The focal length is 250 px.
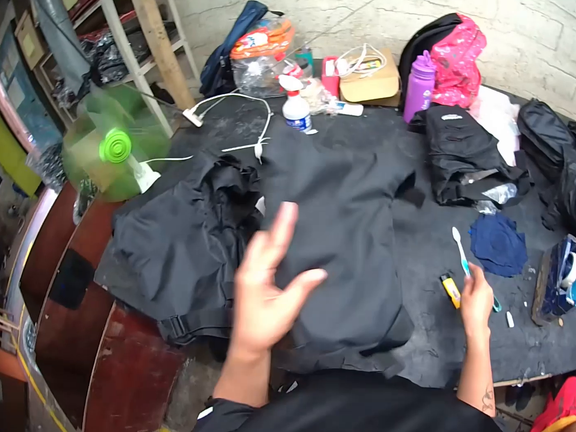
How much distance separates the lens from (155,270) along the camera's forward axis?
37.8 centimetres

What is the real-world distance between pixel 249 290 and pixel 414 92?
713 millimetres

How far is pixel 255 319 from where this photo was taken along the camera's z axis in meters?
0.224

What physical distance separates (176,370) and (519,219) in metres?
1.588

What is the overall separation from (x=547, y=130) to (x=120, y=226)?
115.8 centimetres

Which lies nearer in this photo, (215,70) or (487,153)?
(487,153)

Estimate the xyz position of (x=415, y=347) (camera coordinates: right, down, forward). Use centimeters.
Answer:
(23.7, 25.7, 39.4)

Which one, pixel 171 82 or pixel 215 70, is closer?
pixel 215 70

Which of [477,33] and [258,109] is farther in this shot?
[258,109]

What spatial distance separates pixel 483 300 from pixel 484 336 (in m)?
0.066

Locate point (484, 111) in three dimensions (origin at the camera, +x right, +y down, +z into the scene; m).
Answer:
(0.641, -0.354, 0.597)

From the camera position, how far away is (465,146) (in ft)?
1.609

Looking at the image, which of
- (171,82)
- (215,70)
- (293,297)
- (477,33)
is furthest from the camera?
(171,82)

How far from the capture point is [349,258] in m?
0.265

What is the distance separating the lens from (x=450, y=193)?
0.525m

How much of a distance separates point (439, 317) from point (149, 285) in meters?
0.548

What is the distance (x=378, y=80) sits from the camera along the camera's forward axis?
0.709m

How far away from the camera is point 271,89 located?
87.5cm

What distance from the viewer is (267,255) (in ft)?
0.748

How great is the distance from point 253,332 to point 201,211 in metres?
0.237

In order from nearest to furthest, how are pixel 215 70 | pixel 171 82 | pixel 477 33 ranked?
pixel 477 33 → pixel 215 70 → pixel 171 82

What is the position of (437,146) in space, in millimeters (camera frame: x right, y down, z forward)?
(375, -179, 543)

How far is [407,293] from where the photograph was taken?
45.3 centimetres
